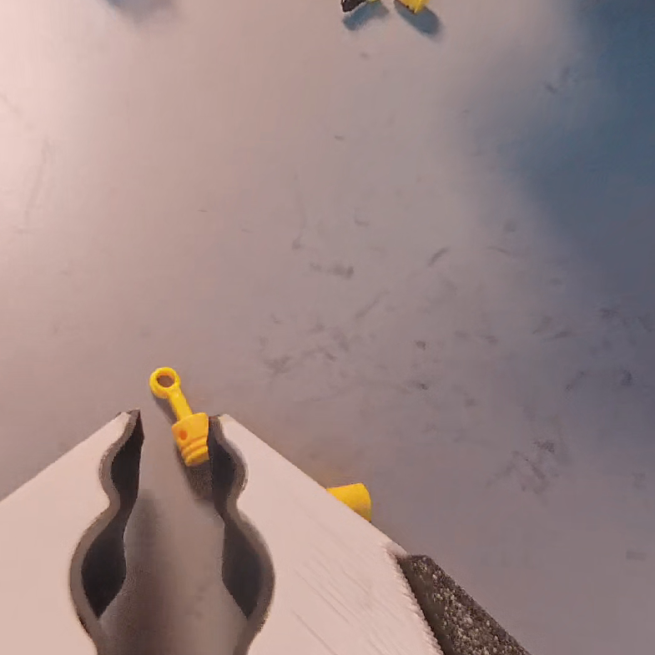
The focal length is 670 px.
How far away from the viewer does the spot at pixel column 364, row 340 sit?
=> 7.5 inches
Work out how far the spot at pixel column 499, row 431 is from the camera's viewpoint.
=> 7.5 inches
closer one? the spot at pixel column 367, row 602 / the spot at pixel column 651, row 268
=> the spot at pixel column 367, row 602
